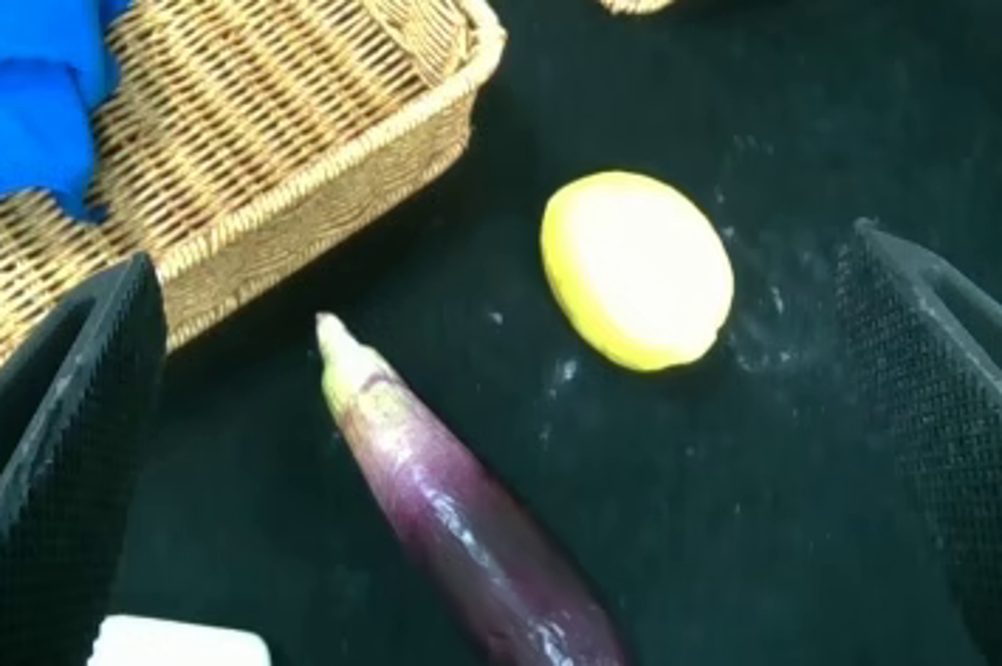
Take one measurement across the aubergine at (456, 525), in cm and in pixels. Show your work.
True size ≈ 3.8 cm
Edges: (415, 558), (504, 488)
Size in pixels = √((504 - 415)² + (558 - 488)²) = 113 px
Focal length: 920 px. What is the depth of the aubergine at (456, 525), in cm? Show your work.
Distance = focal length · true size / size in pixels = 920 · 3.8 / 113 = 30.9 cm
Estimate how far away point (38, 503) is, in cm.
8.4
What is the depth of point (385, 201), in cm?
37.2
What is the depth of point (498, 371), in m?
0.364
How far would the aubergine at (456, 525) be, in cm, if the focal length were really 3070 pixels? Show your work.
Distance = focal length · true size / size in pixels = 3070 · 3.8 / 113 = 103.2 cm
